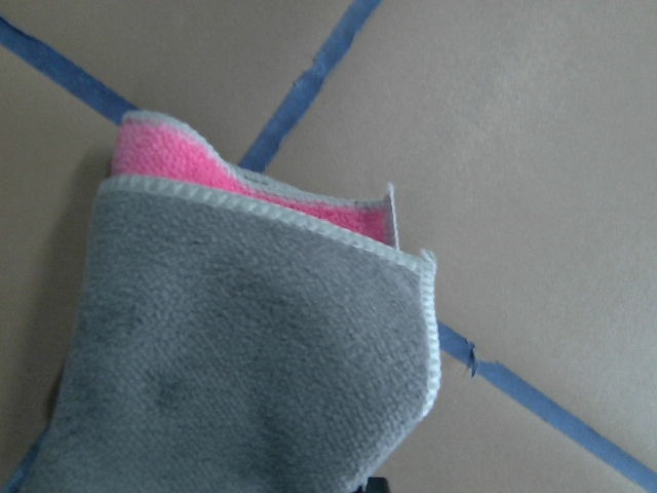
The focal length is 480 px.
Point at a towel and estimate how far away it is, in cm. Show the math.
Location: (285, 387)
Endpoints: (80, 300), (437, 393)
Apparent size = √((437 − 80)² + (393 − 300)²) = 369 px
Actual size ≈ 12.7 cm
Depth = focal length × actual size ÷ apparent size = 480 × 12.7 ÷ 369 = 16.5 cm
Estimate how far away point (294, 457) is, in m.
0.163
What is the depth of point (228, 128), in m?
0.193
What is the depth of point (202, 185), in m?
0.166
